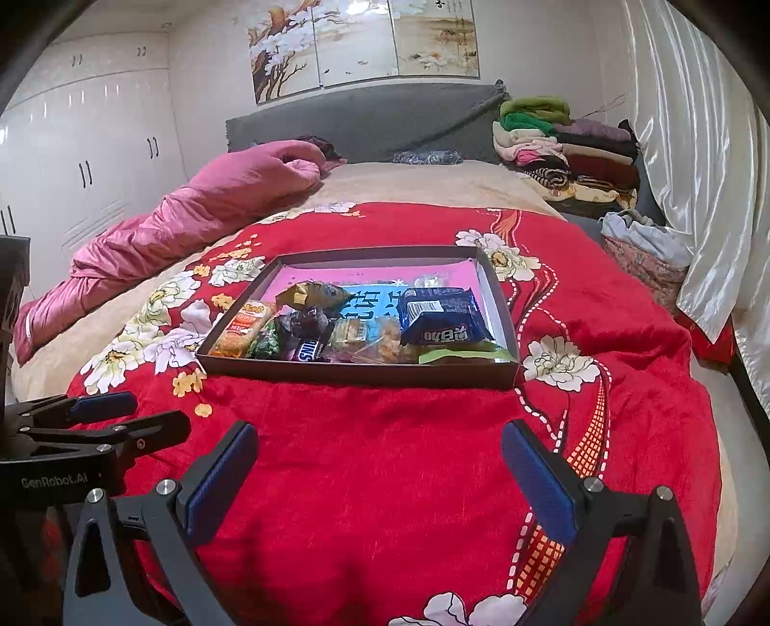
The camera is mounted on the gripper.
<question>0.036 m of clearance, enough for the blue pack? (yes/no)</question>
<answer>No.</answer>
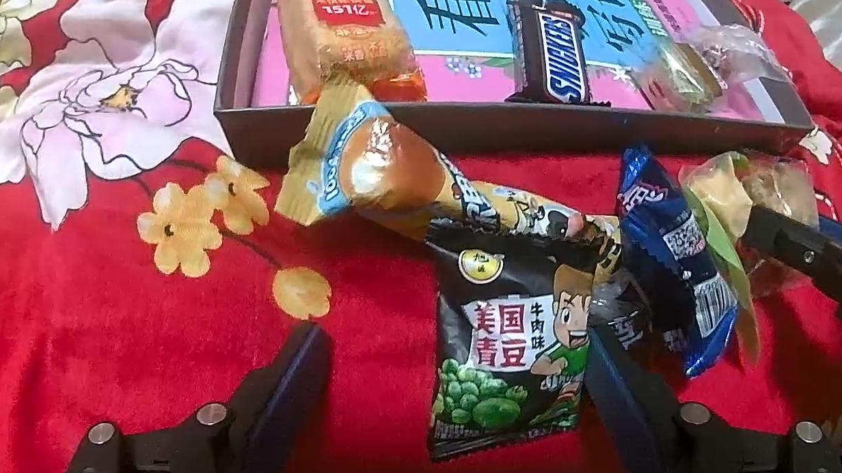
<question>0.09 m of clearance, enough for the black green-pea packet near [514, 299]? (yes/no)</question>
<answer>Yes.</answer>
